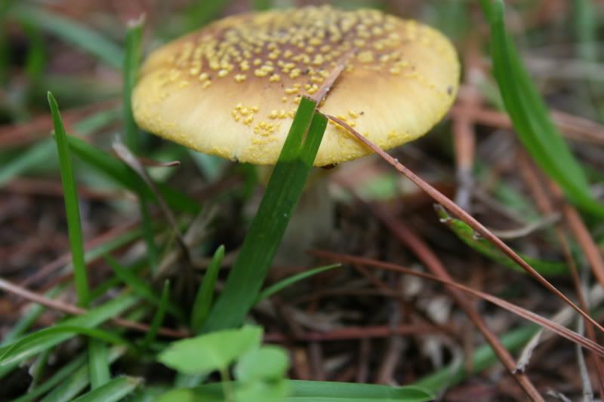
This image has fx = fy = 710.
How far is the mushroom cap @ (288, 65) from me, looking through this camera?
6.0 in
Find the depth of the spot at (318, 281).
7.3 in
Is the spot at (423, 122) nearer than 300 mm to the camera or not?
yes
